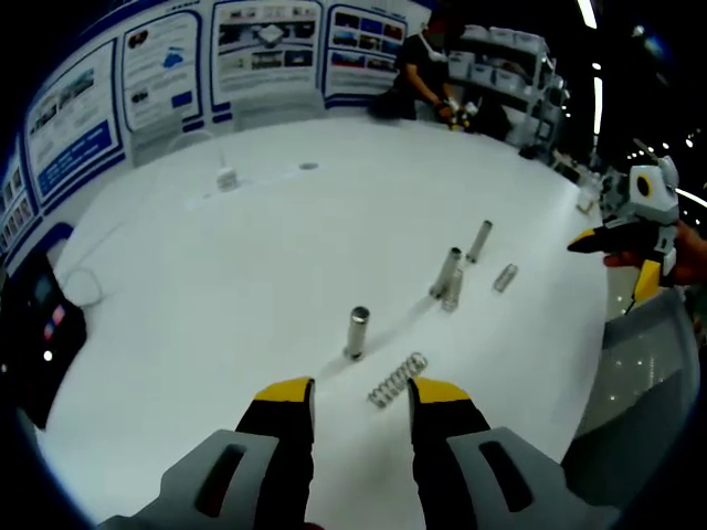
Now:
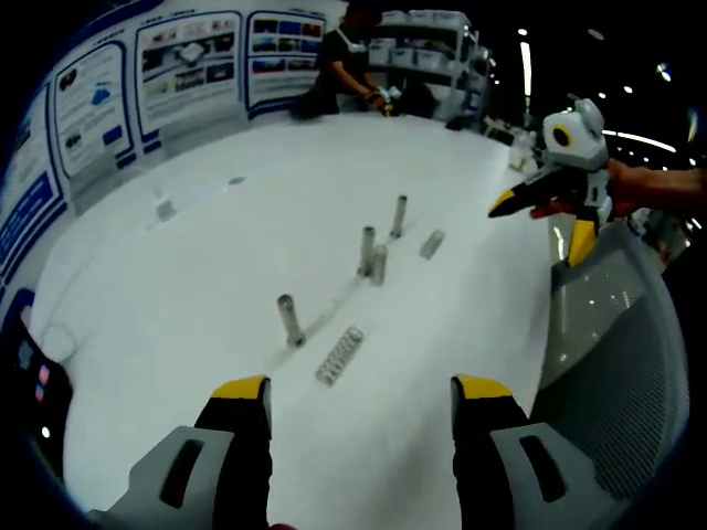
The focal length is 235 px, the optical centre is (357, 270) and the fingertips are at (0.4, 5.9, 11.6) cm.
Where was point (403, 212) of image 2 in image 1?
[485, 238]
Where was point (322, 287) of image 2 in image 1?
[390, 302]
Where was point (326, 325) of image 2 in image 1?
[389, 344]
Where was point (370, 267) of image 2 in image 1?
[445, 290]
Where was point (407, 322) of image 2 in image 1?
[471, 357]
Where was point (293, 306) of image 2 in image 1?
[366, 321]
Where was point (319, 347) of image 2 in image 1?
[378, 367]
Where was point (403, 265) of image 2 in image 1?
[476, 294]
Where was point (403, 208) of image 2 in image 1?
[486, 234]
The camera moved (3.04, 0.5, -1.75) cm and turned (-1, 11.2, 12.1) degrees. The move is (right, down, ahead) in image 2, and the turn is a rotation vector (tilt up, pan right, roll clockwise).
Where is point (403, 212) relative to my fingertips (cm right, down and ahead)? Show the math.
Same point in image 1: (485, 238)
Lens distortion: too large to triangulate
Depth ≈ 28.6 cm
Right of the camera ≈ 5.9 cm
Down from the camera ≈ -7.3 cm
Offset = (right, down, depth) - fingertips = (5.9, -7.3, 28.6) - (0.4, 5.9, 11.6) = (5.5, -13.2, 17.0) cm
Would closing now pinch that exact spot? no
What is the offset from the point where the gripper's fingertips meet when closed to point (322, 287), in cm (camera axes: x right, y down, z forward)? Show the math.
Same point in image 1: (390, 302)
Lens distortion: small
With the camera's turn undone = (390, 302) rotated by (1, -11.2, -12.1) degrees = (350, 295)
Parallax in x = 350 - 322 = 28 px
Pixels from centre = 350 - 357 = -7 px
Depth = (focal length · move right - pixels from centre · move ahead) / parallax = (235 · 3.04 - (-7) · (-1.75)) / 28 = (714.4 - 12.25) / 28 = 702.15 / 28 = 25.1 cm
Right of the camera = (x - centre x) · depth / focal length = (322 - 357) · 25.1 / 235 = -3.7 cm
Down from the camera = (y - centre y) · depth / focal length = (287 - 270) · 25.1 / 235 = 1.8 cm
Offset = (right, down, depth) - fingertips = (-3.7, 1.8, 25.1) - (0.4, 5.9, 11.6) = (-4.1, -4.1, 13.5) cm
Would closing now pinch that exact spot? no
